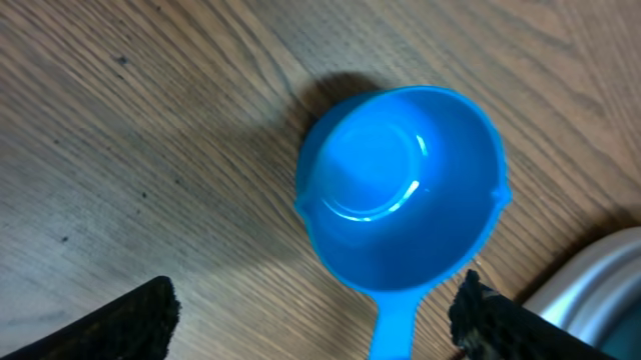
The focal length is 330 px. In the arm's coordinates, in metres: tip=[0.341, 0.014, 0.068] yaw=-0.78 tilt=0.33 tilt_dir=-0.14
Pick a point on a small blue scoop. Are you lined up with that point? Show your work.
Small blue scoop: at (404, 190)
Where the gripper would land: (279, 208)
Error right in the image ≈ 0.066 m
Error up in the image ≈ 0.007 m
Image right, in the arm's axes = (cos(yaw), sin(yaw)) = (cos(-0.78), sin(-0.78)) = (0.711, -0.703)
Image up, in the arm's axes = (-sin(yaw), cos(yaw)) = (0.703, 0.711)
Move = error right × image right + error up × image up = 0.066 × (0.711, -0.703) + 0.007 × (0.703, 0.711) = (0.052, -0.041) m
New position = tip + move = (0.341, 0.014) + (0.052, -0.041) = (0.393, -0.027) m
Distance to move = √(0.052² + (-0.041)²) = 0.066 m
Lined up (within 0.02 m)? 0.066 ≥ 0.02, so no
